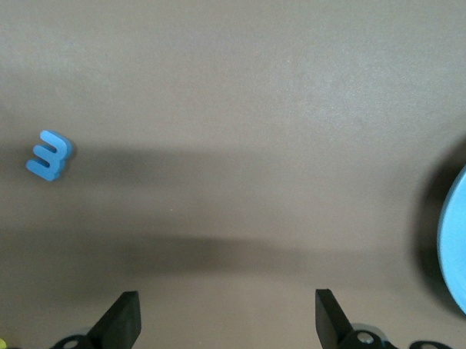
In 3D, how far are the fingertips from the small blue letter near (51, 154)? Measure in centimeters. Approximately 18.3 cm.
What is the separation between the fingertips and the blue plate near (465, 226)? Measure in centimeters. Approximately 20.6 cm.
